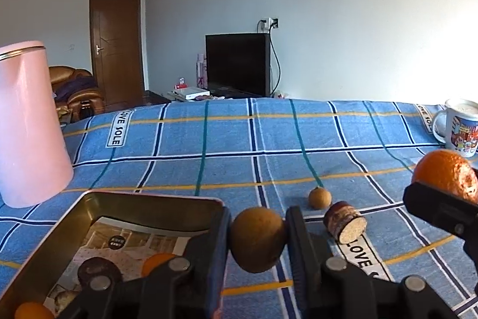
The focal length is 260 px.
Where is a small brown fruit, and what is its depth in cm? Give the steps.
Pixel: (256, 231)
Edges: (230, 226), (281, 252)
Size in pixels = √((281 − 230)² + (252 − 226)²) = 57 px
Real size ≈ 2.4 cm
Distance from the camera = focal length × real size / size in pixels = 260 × 2.4 / 57 = 10.9 cm
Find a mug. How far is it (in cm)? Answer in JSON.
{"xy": [464, 126], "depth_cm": 37.7}
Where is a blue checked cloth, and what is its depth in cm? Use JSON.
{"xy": [261, 151], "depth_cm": 40.2}
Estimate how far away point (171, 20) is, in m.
2.923
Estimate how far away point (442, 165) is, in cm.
11.4
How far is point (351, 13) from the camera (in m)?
1.225
